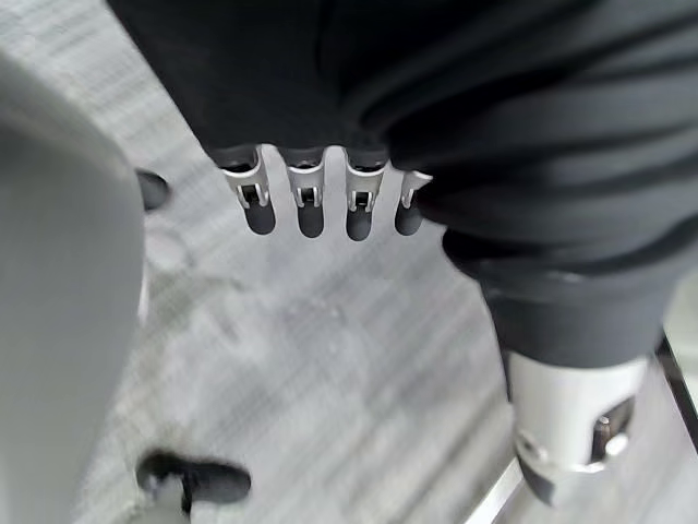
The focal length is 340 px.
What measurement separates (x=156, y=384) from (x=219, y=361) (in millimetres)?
99

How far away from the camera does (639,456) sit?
2.829 ft

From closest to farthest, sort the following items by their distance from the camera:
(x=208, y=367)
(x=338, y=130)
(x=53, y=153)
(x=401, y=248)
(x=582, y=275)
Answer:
(x=582, y=275), (x=338, y=130), (x=53, y=153), (x=208, y=367), (x=401, y=248)

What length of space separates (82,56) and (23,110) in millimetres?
464

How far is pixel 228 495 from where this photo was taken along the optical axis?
22.46 inches

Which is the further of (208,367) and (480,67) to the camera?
(208,367)

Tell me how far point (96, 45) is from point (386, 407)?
30.17 inches

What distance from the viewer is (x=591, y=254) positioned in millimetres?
62

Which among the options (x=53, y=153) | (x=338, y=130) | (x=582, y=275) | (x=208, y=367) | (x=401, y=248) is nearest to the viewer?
(x=582, y=275)

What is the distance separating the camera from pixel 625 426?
10.4 cm

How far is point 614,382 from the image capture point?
8.5 centimetres

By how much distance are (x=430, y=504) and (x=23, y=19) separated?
1.089 m

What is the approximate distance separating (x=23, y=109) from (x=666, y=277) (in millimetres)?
268

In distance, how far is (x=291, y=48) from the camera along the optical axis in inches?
2.44

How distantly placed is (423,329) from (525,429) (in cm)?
58.6

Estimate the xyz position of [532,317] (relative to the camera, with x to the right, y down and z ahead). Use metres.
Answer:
(0.041, 0.008, 0.080)

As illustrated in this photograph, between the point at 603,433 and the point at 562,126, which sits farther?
the point at 603,433

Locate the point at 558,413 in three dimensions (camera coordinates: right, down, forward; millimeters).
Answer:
(58, 38, 99)

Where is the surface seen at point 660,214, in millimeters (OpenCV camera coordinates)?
(48, -11, 54)

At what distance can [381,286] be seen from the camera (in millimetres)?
658

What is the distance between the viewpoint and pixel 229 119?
0.296ft

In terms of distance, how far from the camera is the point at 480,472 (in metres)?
0.769

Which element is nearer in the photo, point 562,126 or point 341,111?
point 562,126
